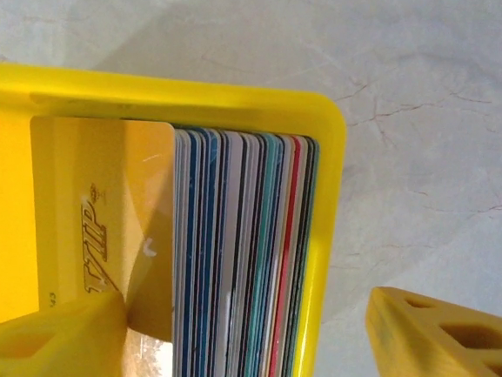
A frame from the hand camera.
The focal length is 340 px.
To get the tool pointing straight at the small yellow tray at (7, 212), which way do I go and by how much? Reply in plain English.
75 mm to the left and 16 mm up to line up with the small yellow tray.
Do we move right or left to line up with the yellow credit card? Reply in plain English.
Confirmed: left.
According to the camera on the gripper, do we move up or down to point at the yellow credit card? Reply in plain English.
Needs to go up.
